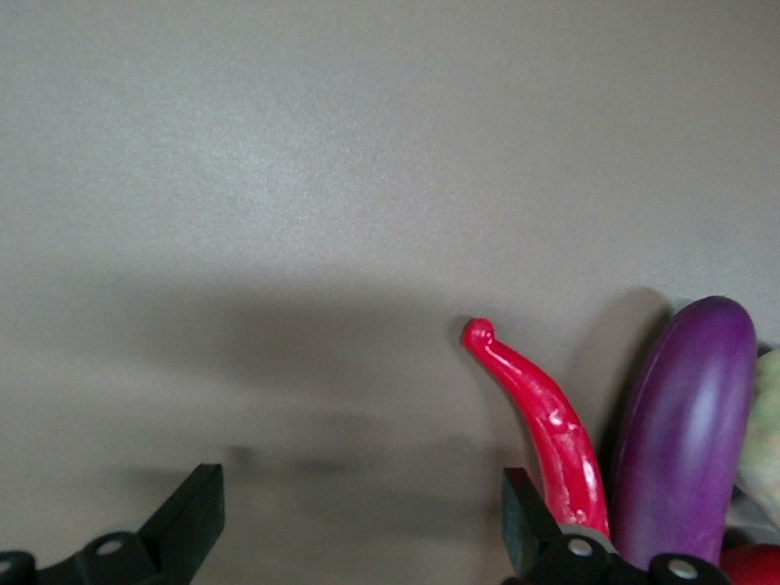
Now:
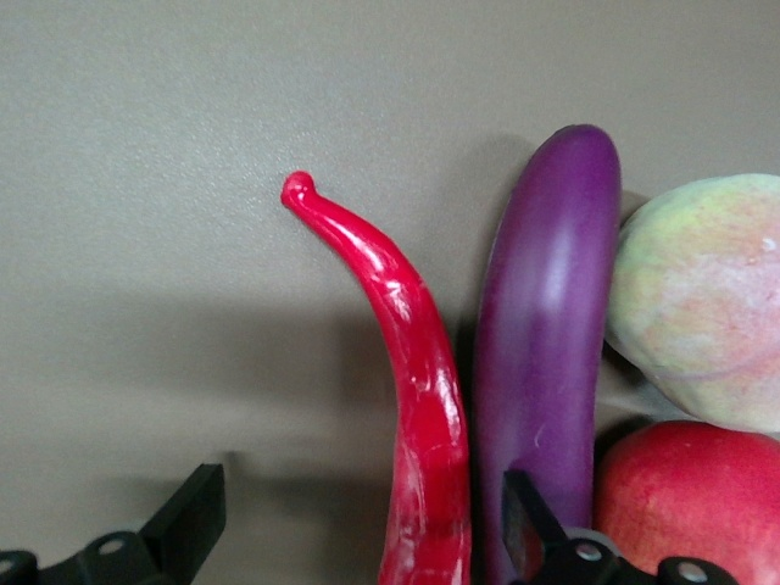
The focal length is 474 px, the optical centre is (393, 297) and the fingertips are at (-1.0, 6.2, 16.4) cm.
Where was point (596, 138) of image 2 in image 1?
[737, 313]
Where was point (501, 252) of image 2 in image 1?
[647, 399]
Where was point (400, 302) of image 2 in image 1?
[566, 442]
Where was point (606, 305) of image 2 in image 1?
[738, 455]
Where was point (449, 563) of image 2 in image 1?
out of view
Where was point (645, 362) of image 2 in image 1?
[768, 504]
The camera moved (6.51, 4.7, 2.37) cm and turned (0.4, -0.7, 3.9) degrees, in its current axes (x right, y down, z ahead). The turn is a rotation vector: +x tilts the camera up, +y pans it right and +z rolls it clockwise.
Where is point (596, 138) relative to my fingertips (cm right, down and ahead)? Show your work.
Same point in image 1: (737, 313)
Lens distortion: small
Corrected for the turn = (737, 313) rotated by (-0.4, 0.7, -3.9) degrees = (746, 293)
Disparity in y = 293 - 138 = 155 px
Pixels from centre = 293 - 297 = -4 px
Depth = (focal length · move down - pixels from centre · move ahead) / disparity = (474 · 4.7 - (-4) · 2.37) / 155 = (2227.8 - (-9.48)) / 155 = 2237.28 / 155 = 14.4 cm
Right of the camera = (x - centre x) · depth / focal length = (596 - 393) · 14.4 / 474 = 6.2 cm
Down from the camera = (y - centre y) · depth / focal length = (138 - 297) · 14.4 / 474 = -4.8 cm
From the fingertips = (right, down, depth) - fingertips = (6.2, -4.8, 14.4) - (-1.0, 6.2, 16.4) = (7.2, -11.0, -2.0) cm
Between the fingers? no
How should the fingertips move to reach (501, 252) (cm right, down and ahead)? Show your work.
Same point in image 1: (647, 399)
Lens distortion: small
Corrected for the turn = (647, 399) rotated by (-0.4, 0.7, -3.9) degrees = (661, 385)
Disparity in x = 661 - 501 = 160 px
Pixels from centre = 661 - 393 = 268 px
Depth = (focal length · move right - pixels from centre · move ahead) / disparity = (474 · 6.51 - 268 · 2.37) / 160 = (3085.74 - 635.16) / 160 = 2450.58 / 160 = 15.3 cm
Right of the camera = (x - centre x) · depth / focal length = (501 - 393) · 15.3 / 474 = 3.5 cm
Down from the camera = (y - centre y) · depth / focal length = (252 - 297) · 15.3 / 474 = -1.5 cm
From the fingertips = (right, down, depth) - fingertips = (3.5, -1.5, 15.3) - (-1.0, 6.2, 16.4) = (4.5, -7.7, -1.1) cm
Between the fingers? no
